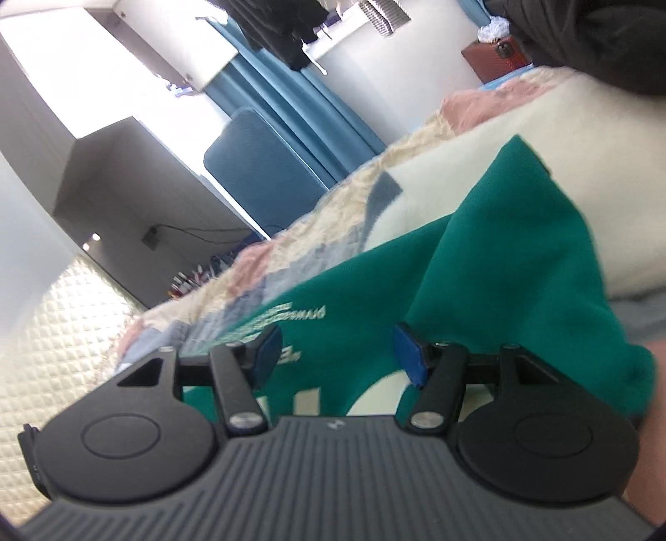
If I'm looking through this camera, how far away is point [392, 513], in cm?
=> It's about 3.5 cm away.
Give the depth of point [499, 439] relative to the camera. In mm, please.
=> It's 47 mm away.
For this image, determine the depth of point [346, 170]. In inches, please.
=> 78.9 in, roughly.
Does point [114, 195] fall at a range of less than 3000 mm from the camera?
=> yes
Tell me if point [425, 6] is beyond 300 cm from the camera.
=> no
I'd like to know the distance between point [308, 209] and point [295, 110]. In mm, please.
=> Just about 983 mm.
